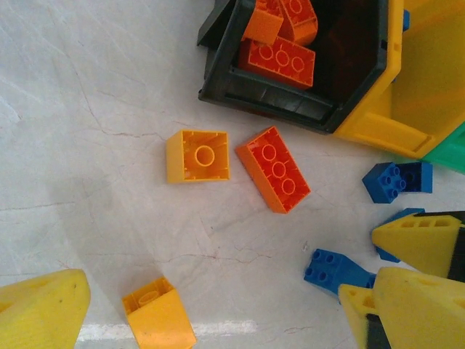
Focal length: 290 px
Prompt: If a flashlight at the blue brick @ (383, 182) were aimed straight at the orange brick @ (269, 163), which way across the photo would its beam point, right or left?
Response: left

Prompt: From the camera's view, the blue brick @ (383, 182) is on which side of the orange brick @ (269, 163): right or left?
Response: right

